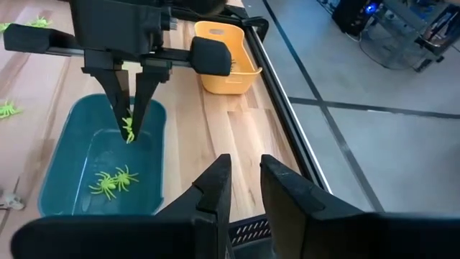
Seen from the gripper's frame, the fingertips reach the spider at (106, 184) by moving 151 mm to the left, 98 mm down and 130 mm forward.
The orange bin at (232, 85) sits 307 mm from the gripper's fingertips.
